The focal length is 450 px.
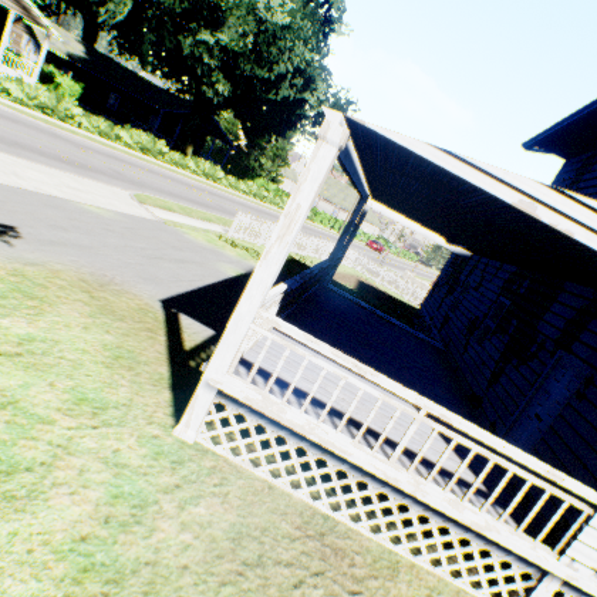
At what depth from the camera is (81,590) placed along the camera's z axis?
360cm

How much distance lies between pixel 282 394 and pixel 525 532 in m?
3.81

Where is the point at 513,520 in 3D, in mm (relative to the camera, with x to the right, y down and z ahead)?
(3008, 3106, 6034)

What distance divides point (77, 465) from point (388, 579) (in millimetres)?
3782

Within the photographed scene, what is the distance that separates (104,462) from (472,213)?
6178mm

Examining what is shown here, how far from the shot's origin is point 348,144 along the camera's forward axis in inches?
256

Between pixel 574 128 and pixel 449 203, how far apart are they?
639 centimetres

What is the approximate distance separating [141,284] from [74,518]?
6793mm

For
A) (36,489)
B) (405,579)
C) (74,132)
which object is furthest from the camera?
(74,132)

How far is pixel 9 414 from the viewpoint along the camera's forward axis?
5015 mm

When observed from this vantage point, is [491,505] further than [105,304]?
No

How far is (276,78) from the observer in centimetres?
4263

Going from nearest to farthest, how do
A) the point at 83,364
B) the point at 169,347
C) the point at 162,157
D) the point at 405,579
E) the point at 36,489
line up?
the point at 36,489 < the point at 405,579 < the point at 83,364 < the point at 169,347 < the point at 162,157

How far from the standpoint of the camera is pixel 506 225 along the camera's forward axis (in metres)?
6.40

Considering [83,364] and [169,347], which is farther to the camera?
[169,347]

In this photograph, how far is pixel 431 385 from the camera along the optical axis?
34.4ft

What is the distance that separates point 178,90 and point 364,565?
4047 centimetres

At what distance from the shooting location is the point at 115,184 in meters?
19.7

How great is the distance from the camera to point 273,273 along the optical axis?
545 centimetres

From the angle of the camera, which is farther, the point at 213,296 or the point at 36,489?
the point at 213,296

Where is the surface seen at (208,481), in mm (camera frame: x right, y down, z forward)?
(-1076, 2208, 5437)

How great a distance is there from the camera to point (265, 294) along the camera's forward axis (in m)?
5.55

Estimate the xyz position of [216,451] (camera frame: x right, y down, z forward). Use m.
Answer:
(-1.08, 2.05, 6.03)
